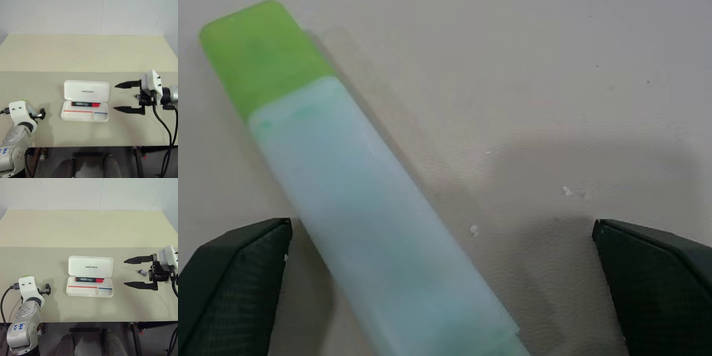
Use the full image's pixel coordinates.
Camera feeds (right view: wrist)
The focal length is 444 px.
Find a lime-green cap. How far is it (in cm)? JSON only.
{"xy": [267, 56], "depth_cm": 10.6}
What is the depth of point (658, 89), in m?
0.120
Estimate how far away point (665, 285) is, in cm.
7.4
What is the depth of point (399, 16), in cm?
12.9
